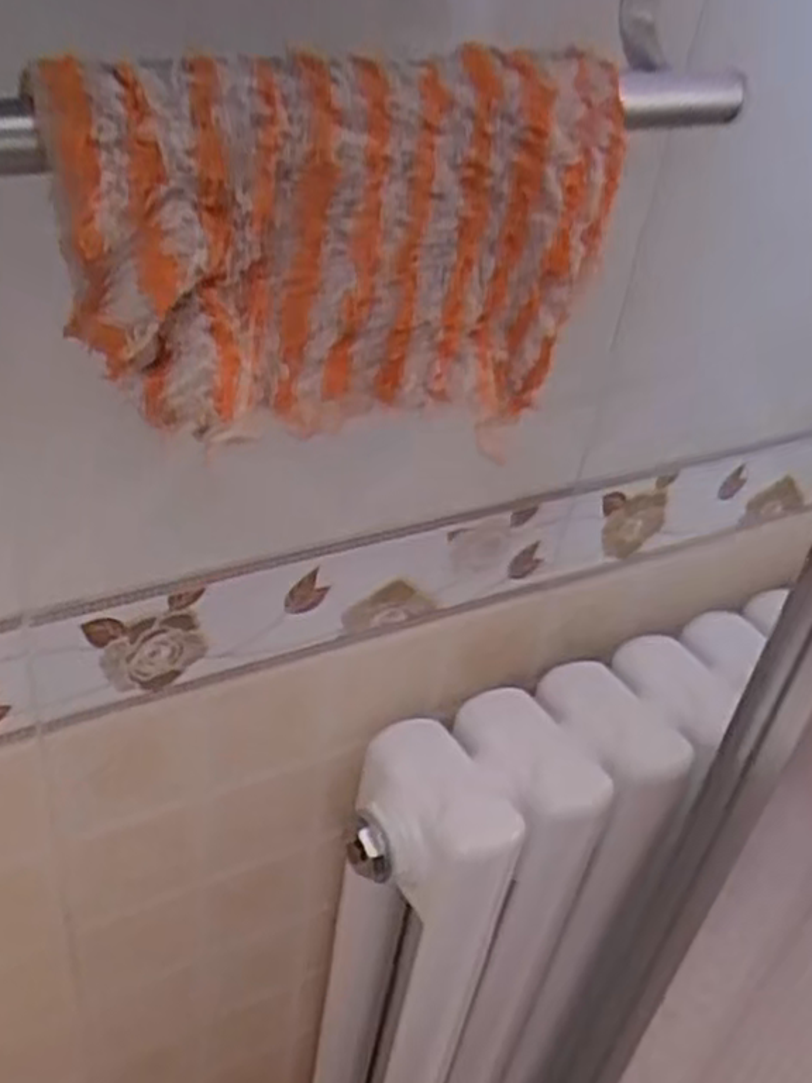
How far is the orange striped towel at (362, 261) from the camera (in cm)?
27.4
